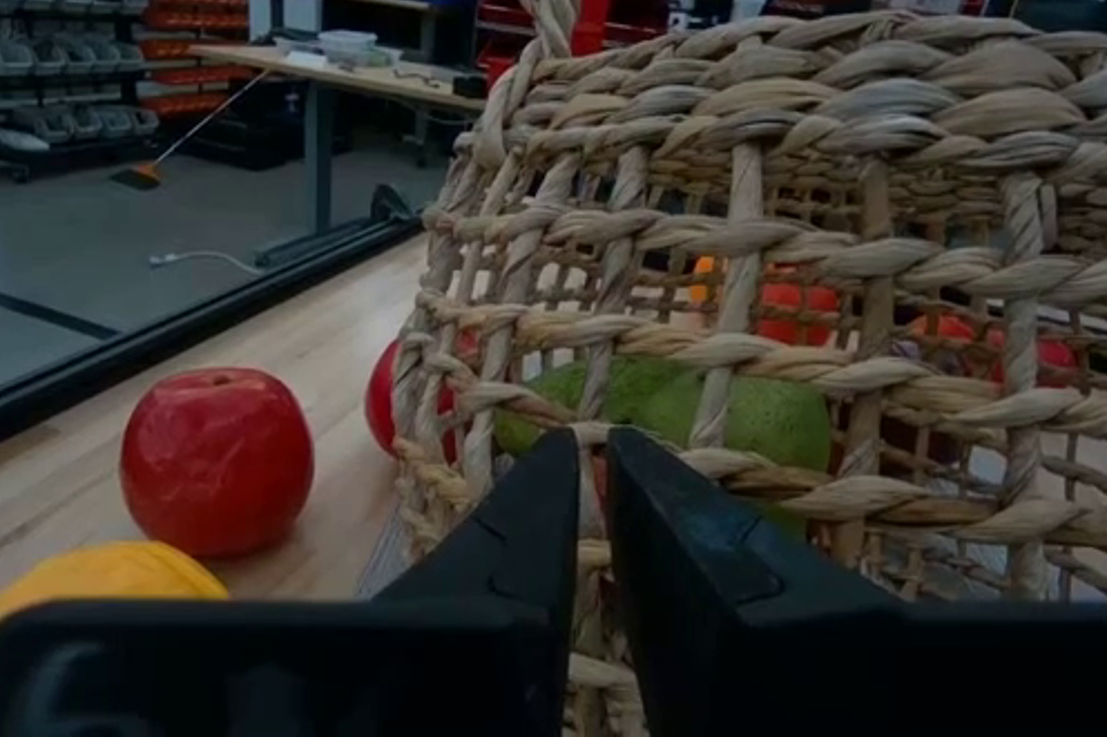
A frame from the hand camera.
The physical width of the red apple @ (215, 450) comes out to 79 mm.
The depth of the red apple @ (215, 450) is 299 mm.
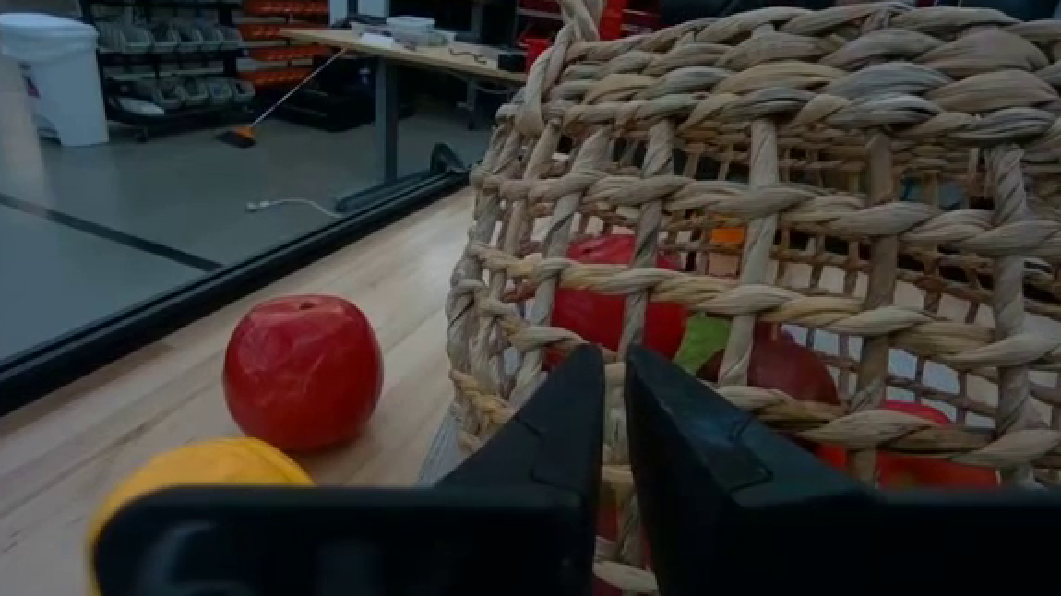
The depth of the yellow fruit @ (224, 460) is 210 mm.
